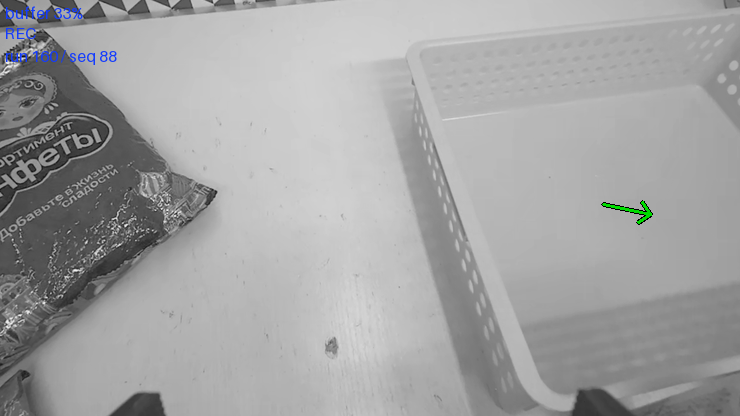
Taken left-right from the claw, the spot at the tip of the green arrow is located 0.250 m right.
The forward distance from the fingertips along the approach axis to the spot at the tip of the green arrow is 0.236 m.
